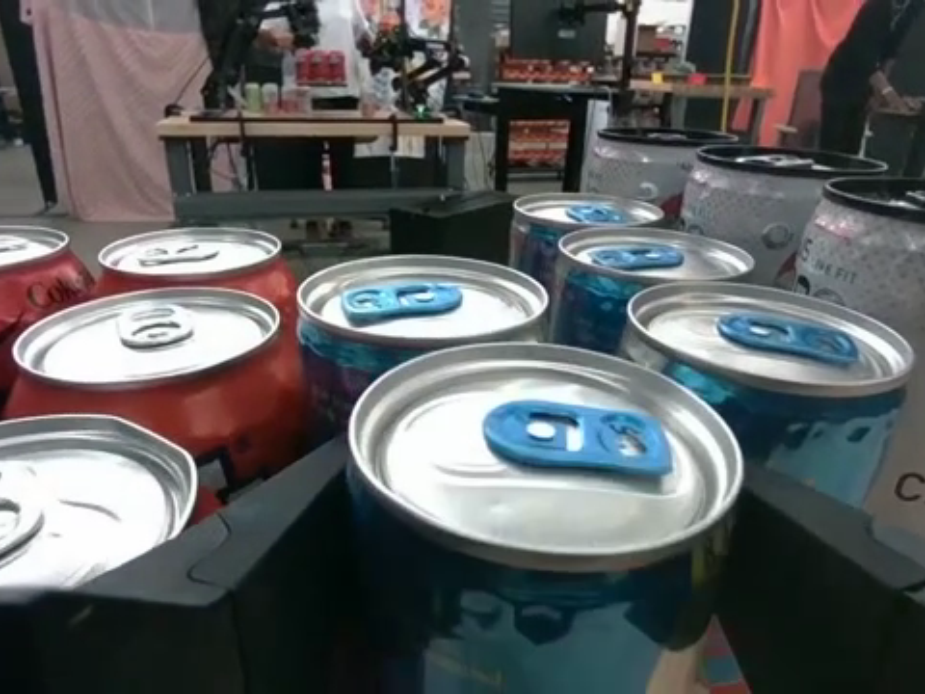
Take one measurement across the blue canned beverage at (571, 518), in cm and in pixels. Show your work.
True span ≈ 4.5 cm
Endpoints: (357, 518), (729, 518)
Span in pixels = 729 − 357 = 372 px
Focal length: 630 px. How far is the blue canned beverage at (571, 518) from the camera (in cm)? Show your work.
Depth = focal length × true span / span in pixels = 630 × 4.5 / 372 = 7.6 cm
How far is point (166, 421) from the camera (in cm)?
12.0
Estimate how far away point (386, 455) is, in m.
0.080
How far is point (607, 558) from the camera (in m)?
0.066
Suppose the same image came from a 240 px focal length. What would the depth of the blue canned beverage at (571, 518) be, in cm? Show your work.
Depth = focal length × true span / span in pixels = 240 × 4.5 / 372 = 2.9 cm
